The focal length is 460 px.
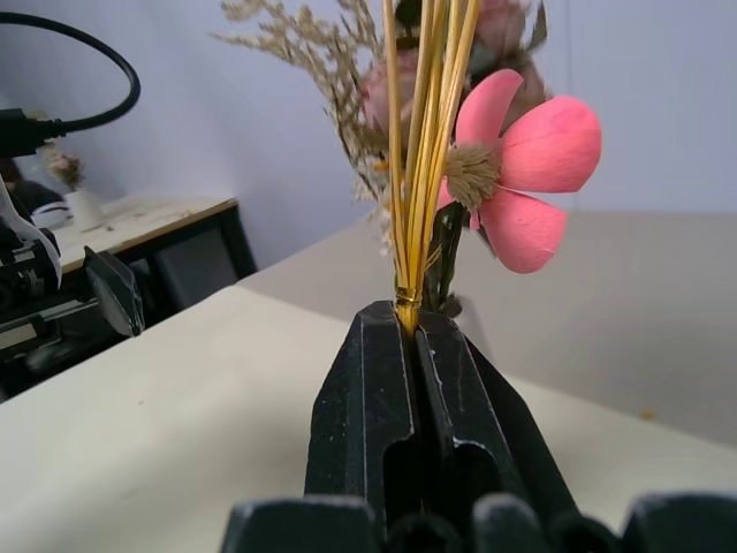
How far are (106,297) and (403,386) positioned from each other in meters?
0.175

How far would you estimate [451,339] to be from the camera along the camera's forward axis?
79 millimetres

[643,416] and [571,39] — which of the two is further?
[571,39]

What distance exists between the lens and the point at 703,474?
10.57 inches

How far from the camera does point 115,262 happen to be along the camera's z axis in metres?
0.209

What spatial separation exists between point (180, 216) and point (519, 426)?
1241 mm

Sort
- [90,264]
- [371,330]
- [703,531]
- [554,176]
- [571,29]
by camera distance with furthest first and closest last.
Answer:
[571,29]
[90,264]
[554,176]
[371,330]
[703,531]

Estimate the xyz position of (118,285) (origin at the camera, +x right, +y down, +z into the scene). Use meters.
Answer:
(-0.102, 0.004, 0.187)

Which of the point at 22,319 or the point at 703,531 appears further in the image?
the point at 22,319

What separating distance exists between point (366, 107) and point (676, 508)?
15.8cm

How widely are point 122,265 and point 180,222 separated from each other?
102.3cm

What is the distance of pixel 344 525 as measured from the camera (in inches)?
1.90

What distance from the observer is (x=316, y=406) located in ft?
0.214

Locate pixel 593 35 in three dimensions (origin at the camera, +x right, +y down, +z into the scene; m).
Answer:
(0.280, -0.294, 0.547)

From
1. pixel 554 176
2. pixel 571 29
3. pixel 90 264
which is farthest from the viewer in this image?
pixel 571 29

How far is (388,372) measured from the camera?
67mm

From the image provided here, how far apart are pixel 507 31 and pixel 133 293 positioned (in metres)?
0.179

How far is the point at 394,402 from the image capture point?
0.203 ft

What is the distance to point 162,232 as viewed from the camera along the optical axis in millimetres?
1129

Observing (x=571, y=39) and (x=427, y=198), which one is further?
(x=571, y=39)

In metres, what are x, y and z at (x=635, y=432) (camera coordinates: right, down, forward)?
(0.183, 0.106, 0.304)

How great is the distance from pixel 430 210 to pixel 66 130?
21.0cm

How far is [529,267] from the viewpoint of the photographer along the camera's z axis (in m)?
0.102
